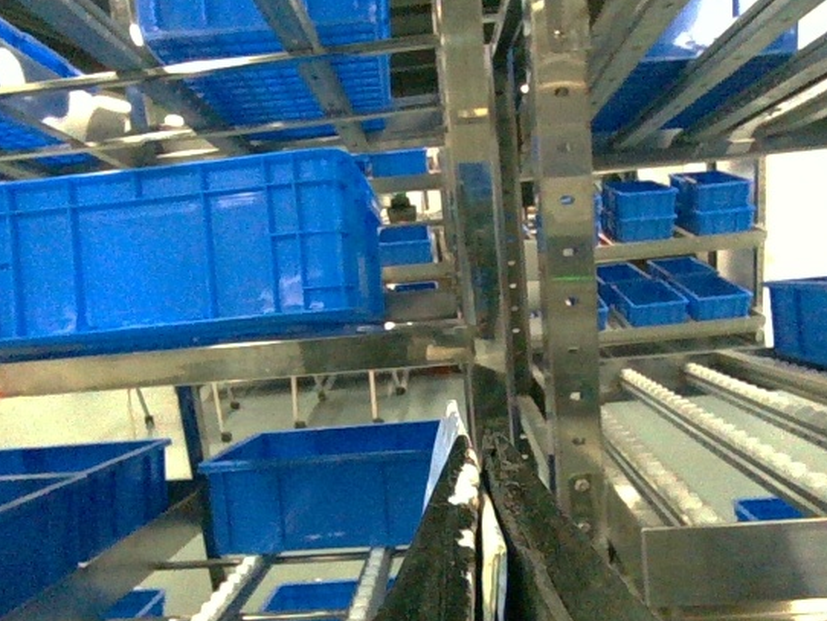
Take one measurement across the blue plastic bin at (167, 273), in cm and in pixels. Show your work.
True size ≈ 17.2 cm
Edge pixels: (156, 169), (174, 337)
Apparent size = √((174 − 156)² + (337 − 169)²) = 169 px
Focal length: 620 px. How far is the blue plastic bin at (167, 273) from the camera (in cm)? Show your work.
Distance from the camera = focal length × true size / apparent size = 620 × 17.2 / 169 = 63.1 cm
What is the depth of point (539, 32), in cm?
53.9
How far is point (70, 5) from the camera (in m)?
0.674
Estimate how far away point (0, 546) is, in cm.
89.0
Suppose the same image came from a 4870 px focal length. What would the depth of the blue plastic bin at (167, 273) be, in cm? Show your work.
Distance from the camera = focal length × true size / apparent size = 4870 × 17.2 / 169 = 495.6 cm
